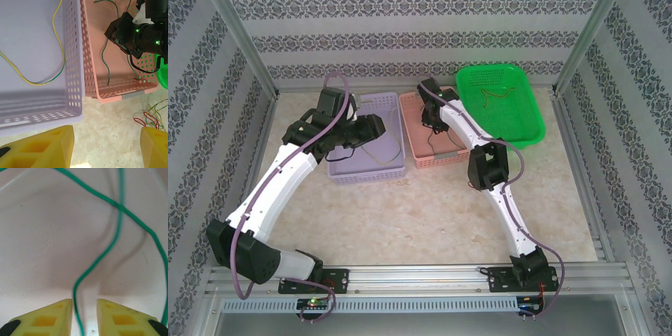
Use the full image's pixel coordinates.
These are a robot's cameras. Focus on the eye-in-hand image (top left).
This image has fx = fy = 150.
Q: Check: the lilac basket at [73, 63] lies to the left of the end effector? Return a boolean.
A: true
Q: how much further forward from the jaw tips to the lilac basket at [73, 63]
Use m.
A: roughly 0.226 m
